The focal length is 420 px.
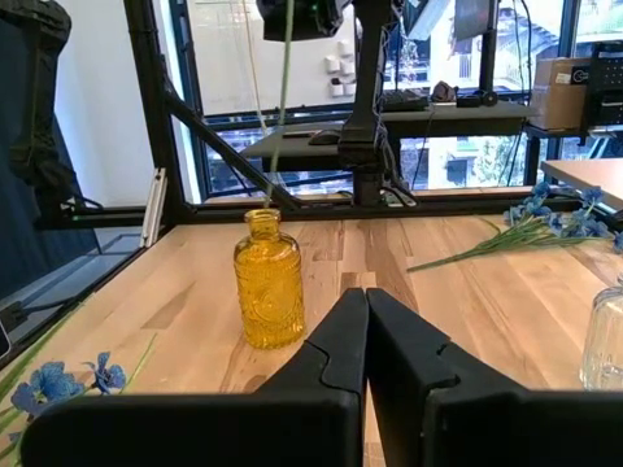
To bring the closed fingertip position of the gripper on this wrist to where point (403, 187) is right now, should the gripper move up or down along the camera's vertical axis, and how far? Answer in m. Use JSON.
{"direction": "up", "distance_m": 0.105}

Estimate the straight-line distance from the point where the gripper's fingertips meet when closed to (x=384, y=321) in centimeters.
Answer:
2.4

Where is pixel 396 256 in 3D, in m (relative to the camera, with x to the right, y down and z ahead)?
(0.121, 0.032, 0.595)

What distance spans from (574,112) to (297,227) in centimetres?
208.0

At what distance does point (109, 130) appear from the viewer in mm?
2959

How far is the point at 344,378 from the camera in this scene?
6.2 cm

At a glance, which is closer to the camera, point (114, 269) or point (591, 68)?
point (114, 269)

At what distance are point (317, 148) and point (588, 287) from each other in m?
0.815

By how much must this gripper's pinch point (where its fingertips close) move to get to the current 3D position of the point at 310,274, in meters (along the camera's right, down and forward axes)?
(-0.015, 0.035, 0.451)

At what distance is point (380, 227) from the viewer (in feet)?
2.332

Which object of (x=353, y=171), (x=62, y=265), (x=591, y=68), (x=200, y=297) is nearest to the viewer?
(x=200, y=297)

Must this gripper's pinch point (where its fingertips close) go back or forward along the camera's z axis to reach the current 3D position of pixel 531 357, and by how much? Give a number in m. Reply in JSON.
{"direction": "forward", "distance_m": 0.258}

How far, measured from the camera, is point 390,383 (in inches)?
3.07

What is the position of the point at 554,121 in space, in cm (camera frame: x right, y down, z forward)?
(131.1, -60.4, 220.2)

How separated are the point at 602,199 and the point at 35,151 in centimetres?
107.8

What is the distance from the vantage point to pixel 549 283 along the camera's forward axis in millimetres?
490

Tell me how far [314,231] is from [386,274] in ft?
0.672

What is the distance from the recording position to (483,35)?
1334 millimetres

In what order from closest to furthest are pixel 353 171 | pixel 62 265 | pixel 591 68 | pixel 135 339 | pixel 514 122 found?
pixel 135 339, pixel 353 171, pixel 514 122, pixel 591 68, pixel 62 265

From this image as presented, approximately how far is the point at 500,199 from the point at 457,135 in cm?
34.3

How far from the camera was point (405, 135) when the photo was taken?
1068 millimetres

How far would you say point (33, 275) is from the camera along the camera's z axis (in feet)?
8.124

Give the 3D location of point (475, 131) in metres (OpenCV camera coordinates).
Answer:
(0.417, -0.258, 1.051)

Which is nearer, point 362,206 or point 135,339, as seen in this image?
point 135,339

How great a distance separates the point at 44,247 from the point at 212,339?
2603 mm

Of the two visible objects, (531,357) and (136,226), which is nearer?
(531,357)

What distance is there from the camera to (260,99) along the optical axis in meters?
3.060
